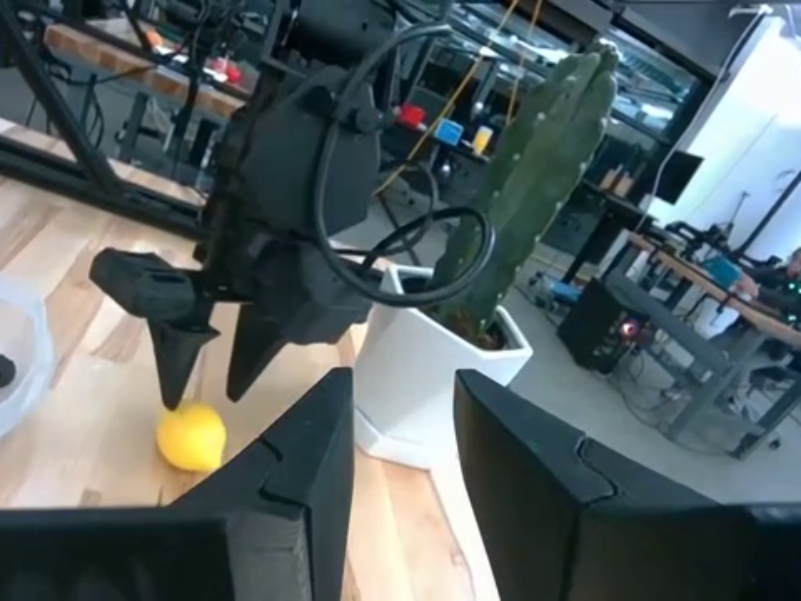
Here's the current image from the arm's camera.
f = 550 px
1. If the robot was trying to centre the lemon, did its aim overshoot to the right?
Yes.
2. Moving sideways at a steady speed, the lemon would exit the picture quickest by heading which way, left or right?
Left.
